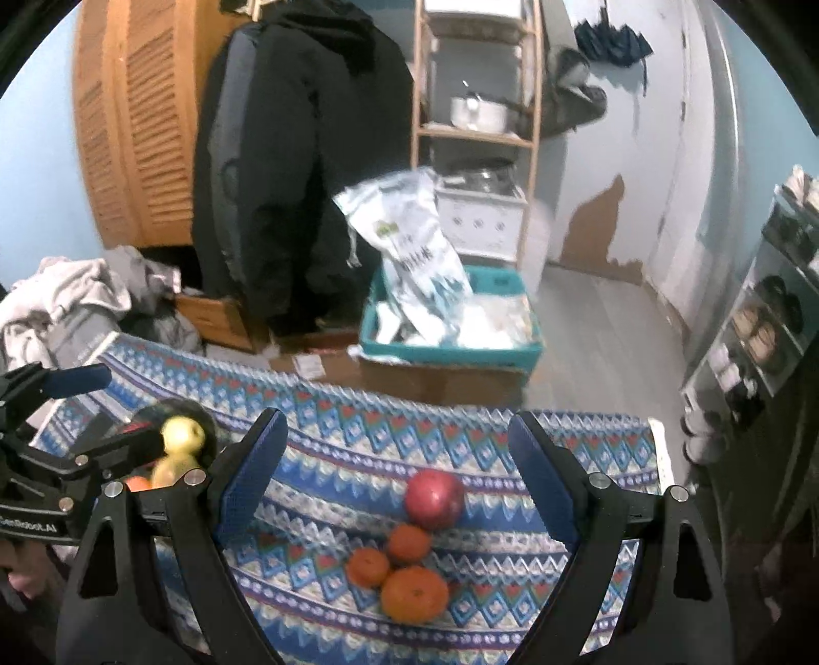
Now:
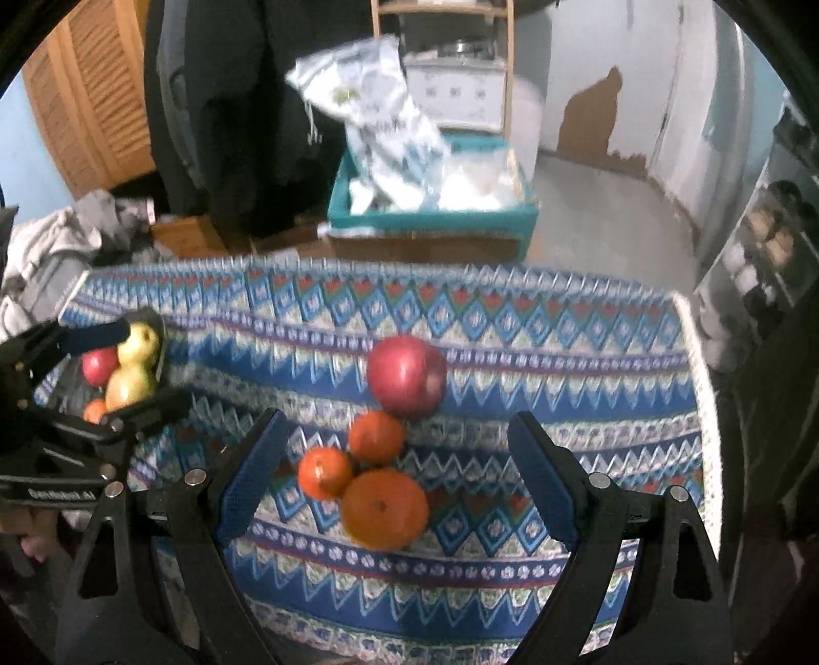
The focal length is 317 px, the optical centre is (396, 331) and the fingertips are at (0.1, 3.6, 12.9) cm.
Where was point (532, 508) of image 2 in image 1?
[524, 592]
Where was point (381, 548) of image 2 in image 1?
[409, 622]
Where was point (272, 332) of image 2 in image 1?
[318, 450]
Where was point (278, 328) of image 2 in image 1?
[323, 447]
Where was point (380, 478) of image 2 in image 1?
[411, 573]
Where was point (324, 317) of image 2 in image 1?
[364, 443]
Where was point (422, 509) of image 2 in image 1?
[445, 594]
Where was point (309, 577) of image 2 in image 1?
[349, 643]
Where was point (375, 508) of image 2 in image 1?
[410, 595]
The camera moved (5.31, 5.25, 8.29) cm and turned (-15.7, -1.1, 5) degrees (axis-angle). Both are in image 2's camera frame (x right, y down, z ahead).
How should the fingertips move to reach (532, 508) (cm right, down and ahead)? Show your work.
Same point in image 1: (524, 592)
Lens distortion: too large to triangulate
Depth: about 22.6 cm
Right of the camera: about 11.9 cm
Down from the camera: about 15.5 cm
From the fingertips = (right, down, depth) - fingertips = (11.9, 15.5, 22.6) - (0.1, 3.6, 12.9) = (11.8, 11.9, 9.7) cm
Between the fingers? no
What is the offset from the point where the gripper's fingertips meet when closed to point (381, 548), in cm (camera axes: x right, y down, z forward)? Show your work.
Same point in image 1: (409, 622)
Lens distortion: too large to triangulate
Depth: about 18.7 cm
Right of the camera: about -1.0 cm
Down from the camera: about 15.5 cm
From the fingertips = (right, down, depth) - fingertips = (-1.0, 15.5, 18.7) - (0.1, 3.6, 12.9) = (-1.1, 11.9, 5.8) cm
Between the fingers? no
